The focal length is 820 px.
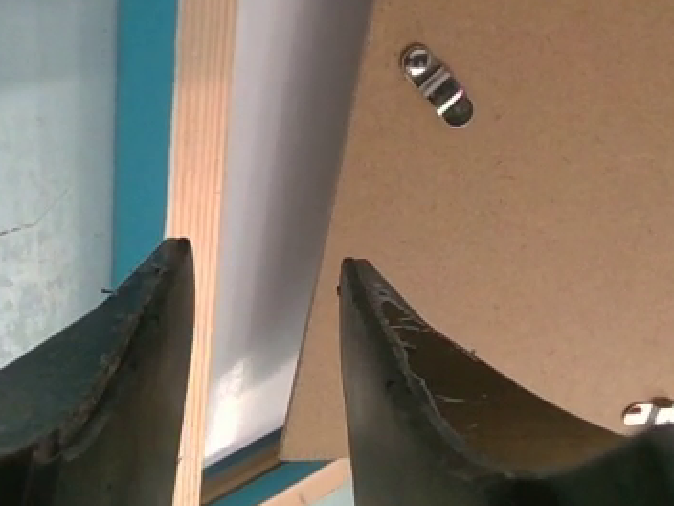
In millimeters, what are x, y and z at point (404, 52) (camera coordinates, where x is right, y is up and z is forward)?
(15, 46, 188)

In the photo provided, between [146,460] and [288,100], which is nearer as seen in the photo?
[146,460]

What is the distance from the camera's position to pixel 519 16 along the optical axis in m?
0.192

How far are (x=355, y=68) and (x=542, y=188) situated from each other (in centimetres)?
5.8

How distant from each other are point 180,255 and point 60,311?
61 mm

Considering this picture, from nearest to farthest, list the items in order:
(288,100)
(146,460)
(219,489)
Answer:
(146,460), (288,100), (219,489)

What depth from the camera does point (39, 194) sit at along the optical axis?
16.7 cm

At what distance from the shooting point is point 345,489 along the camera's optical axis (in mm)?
321

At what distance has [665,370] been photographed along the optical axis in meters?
0.260

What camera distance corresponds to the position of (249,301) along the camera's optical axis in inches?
9.09

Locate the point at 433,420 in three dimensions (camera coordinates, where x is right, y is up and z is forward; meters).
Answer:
(0.009, -0.015, 0.077)

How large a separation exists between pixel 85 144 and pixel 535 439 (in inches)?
4.93

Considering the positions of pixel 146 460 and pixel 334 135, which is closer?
pixel 146 460

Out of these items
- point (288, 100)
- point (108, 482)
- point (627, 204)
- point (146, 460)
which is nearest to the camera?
point (108, 482)

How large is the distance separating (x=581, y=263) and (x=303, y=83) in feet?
0.300

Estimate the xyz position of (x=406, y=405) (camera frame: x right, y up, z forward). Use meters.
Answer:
(0.007, -0.015, 0.083)

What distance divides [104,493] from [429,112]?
0.464ft

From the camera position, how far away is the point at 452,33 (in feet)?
0.621

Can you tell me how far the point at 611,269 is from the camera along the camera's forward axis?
0.776 feet

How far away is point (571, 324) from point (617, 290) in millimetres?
16

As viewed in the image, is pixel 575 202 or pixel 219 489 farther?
pixel 219 489

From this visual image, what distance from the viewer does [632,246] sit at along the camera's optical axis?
0.235 m

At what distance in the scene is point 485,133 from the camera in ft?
0.670
